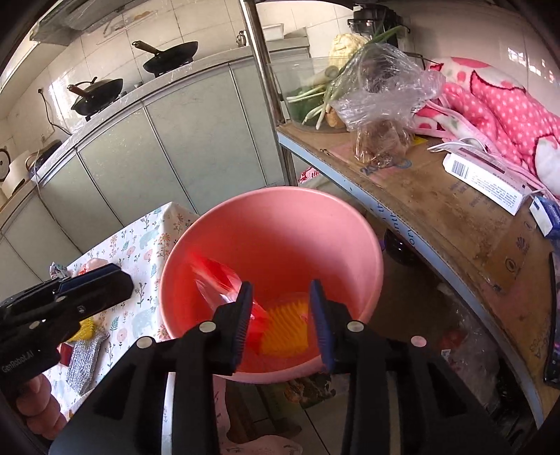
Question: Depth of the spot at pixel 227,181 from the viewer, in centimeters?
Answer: 102.5

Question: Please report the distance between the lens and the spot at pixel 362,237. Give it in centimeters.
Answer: 20.6

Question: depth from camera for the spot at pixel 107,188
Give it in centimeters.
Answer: 76.4

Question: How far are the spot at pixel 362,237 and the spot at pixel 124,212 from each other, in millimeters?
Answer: 1100

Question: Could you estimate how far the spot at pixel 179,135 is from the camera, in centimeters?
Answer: 79.3

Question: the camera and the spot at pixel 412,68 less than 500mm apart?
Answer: yes

